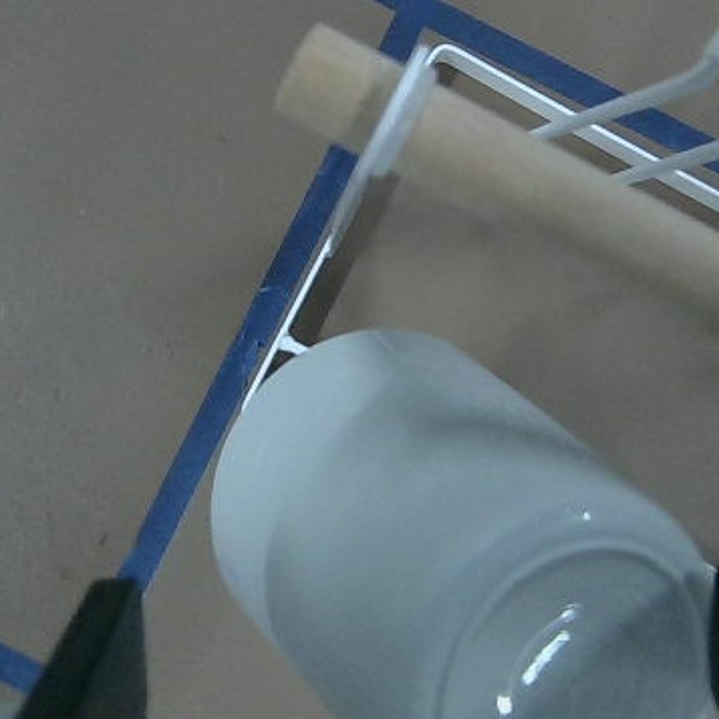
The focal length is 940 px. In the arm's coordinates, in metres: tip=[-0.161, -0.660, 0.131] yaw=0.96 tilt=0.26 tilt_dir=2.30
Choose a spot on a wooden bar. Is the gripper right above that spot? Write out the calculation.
Wooden bar: pixel (651, 228)
Going straight down, the gripper lands at: (421, 594)
Error right in the image ≈ 0.025 m
Error up in the image ≈ 0.054 m
Image right, in the arm's axes = (cos(yaw), sin(yaw)) = (cos(0.96), sin(0.96)) = (0.574, 0.819)
Image up, in the arm's axes = (-sin(yaw), cos(yaw)) = (-0.819, 0.574)
Move = error right × image right + error up × image up = 0.025 × (0.574, 0.819) + 0.054 × (-0.819, 0.574) = (-0.030, 0.051) m
Target = tip + move = (-0.161, -0.660) + (-0.030, 0.051) = (-0.191, -0.609) m
Distance to move = √((-0.030)² + 0.051²) = 0.059 m
Lined up (within 0.02 m)? 0.059 ≥ 0.02, so no
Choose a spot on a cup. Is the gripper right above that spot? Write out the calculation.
Cup: pixel (450, 560)
Going straight down, the gripper lands at: (421, 594)
Error right in the image ≈ 0.001 m
Error up in the image ≈ 0.011 m
Image right, in the arm's axes = (cos(yaw), sin(yaw)) = (cos(0.96), sin(0.96)) = (0.574, 0.819)
Image up, in the arm's axes = (-sin(yaw), cos(yaw)) = (-0.819, 0.574)
Move = error right × image right + error up × image up = 0.001 × (0.574, 0.819) + 0.011 × (-0.819, 0.574) = (-0.008, 0.007) m
Target = tip + move = (-0.161, -0.660) + (-0.008, 0.007) = (-0.169, -0.653) m
Distance to move = √((-0.008)² + 0.007²) = 0.011 m
Lined up (within 0.02 m)? 0.011 < 0.02, so yes
